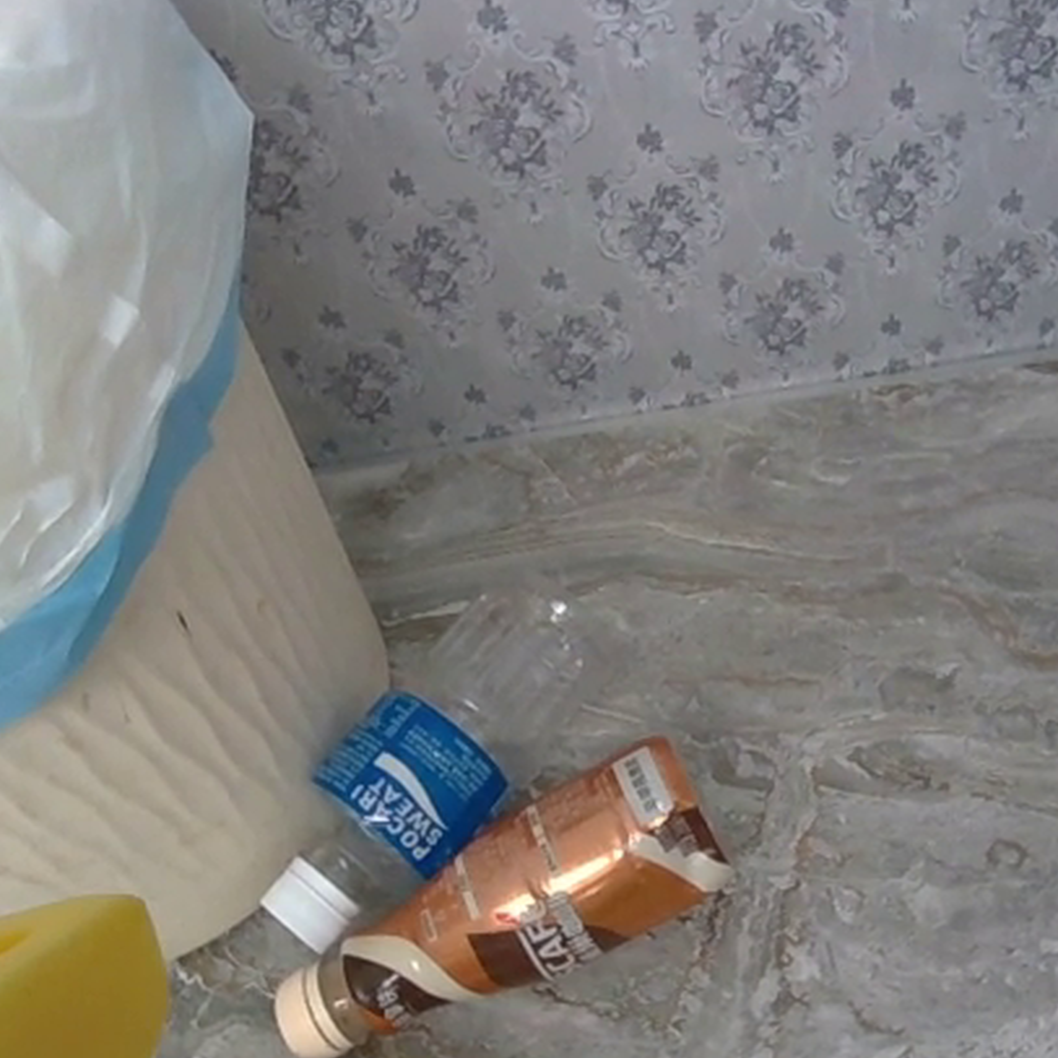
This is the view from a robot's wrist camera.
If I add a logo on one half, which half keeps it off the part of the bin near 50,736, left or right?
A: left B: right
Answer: B
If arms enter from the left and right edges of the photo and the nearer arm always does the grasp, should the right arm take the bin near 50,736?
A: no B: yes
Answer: A
